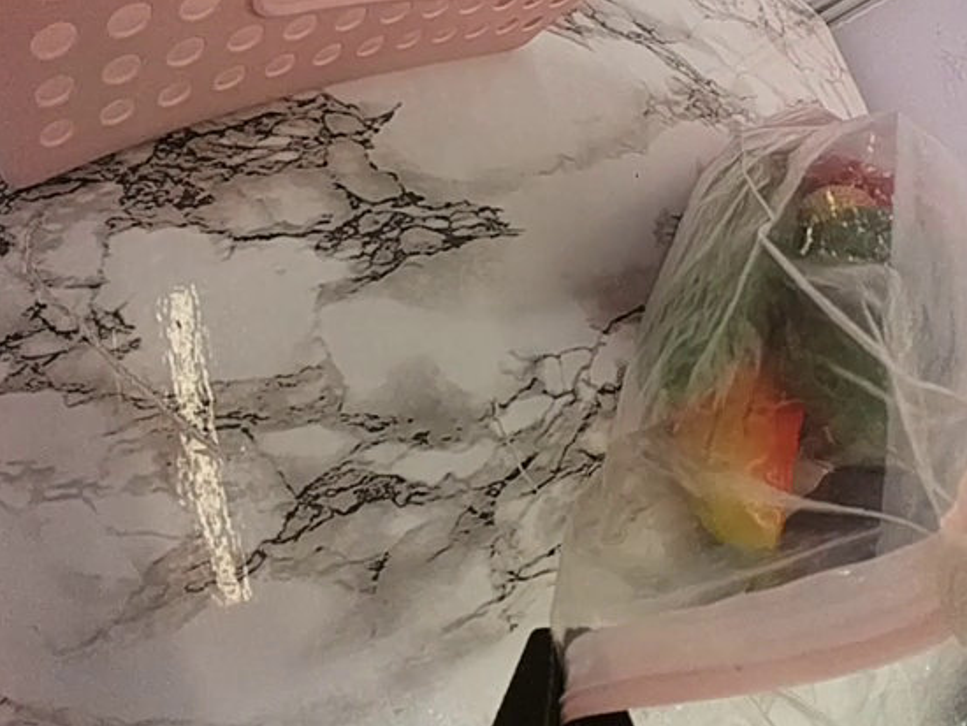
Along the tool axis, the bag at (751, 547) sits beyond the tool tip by 74 mm.
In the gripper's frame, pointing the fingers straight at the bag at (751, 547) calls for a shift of 63 mm right and 49 mm down.
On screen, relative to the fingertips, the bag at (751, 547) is higher.
